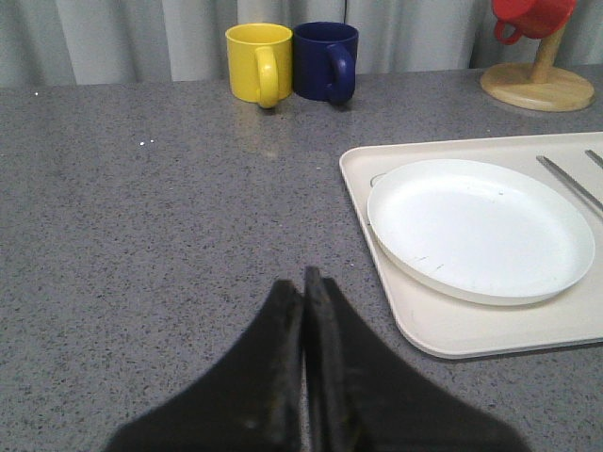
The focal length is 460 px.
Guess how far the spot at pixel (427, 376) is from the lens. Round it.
0.30 m.

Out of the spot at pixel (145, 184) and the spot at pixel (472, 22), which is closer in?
The spot at pixel (145, 184).

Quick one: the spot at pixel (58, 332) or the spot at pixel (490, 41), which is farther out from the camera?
The spot at pixel (490, 41).

